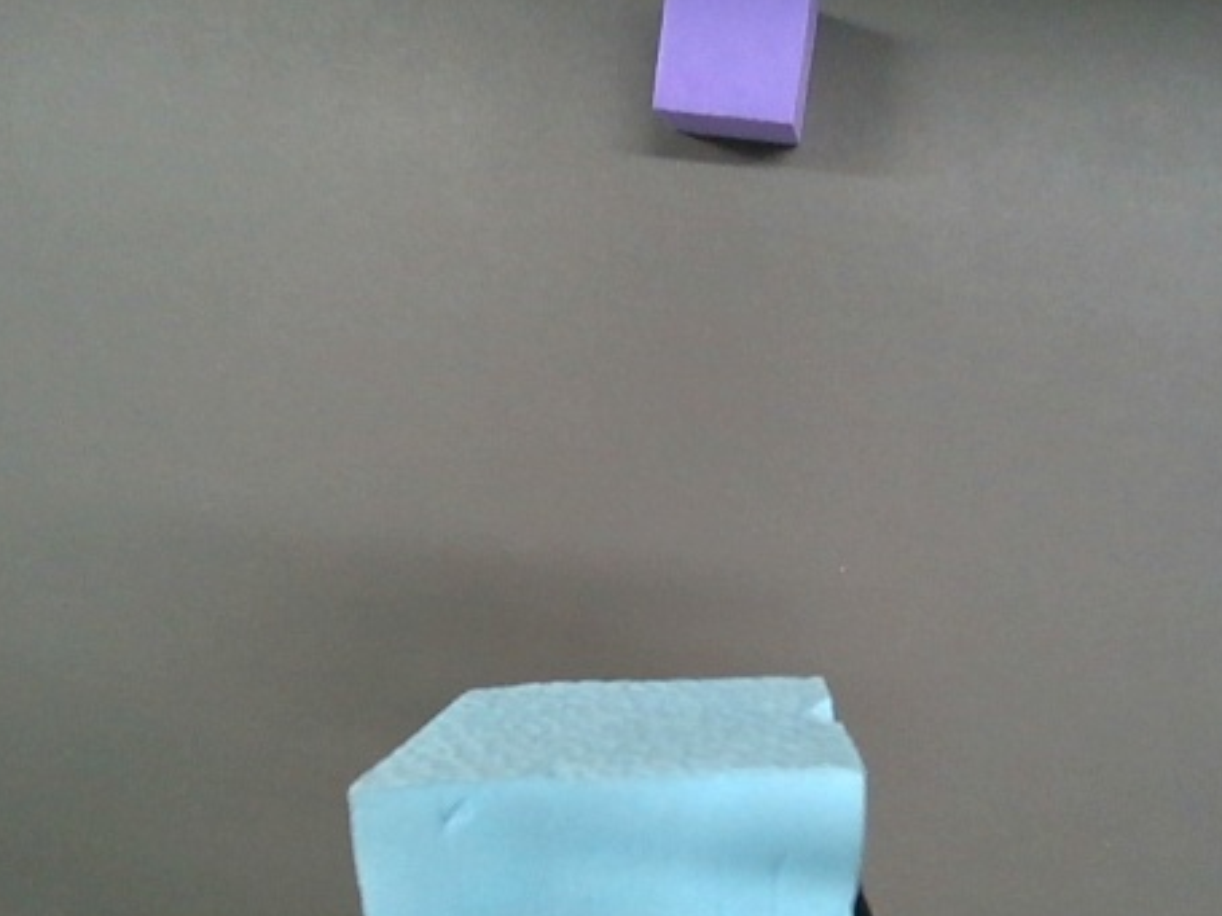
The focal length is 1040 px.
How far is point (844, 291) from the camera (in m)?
0.503
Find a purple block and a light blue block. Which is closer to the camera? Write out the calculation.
Purple block: at (739, 17), depth ≈ 43.0 cm
Light blue block: at (608, 868), depth ≈ 13.1 cm
Comparison: 13.1 < 43.0
Answer: light blue block
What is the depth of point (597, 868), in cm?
13.1
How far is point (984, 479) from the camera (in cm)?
51.3
